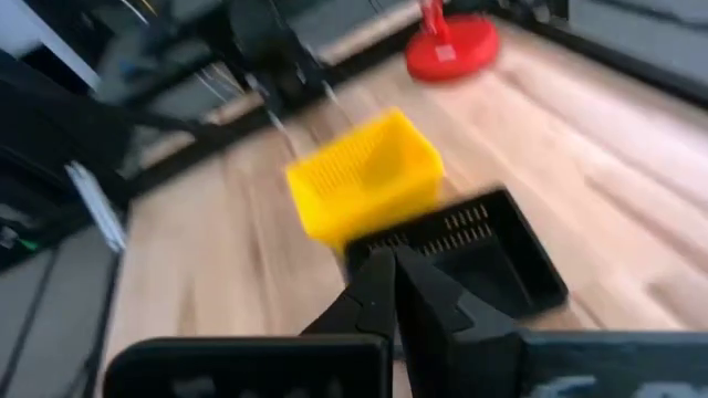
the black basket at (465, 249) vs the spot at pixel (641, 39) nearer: The black basket at (465, 249)
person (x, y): Person not found
